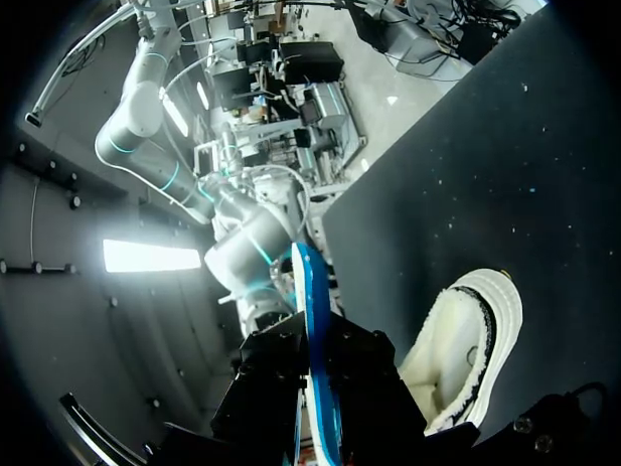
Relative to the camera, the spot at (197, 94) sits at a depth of 3.98 m.
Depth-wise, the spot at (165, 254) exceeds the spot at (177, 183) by 1.69 m.
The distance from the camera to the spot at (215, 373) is 3.46 m.
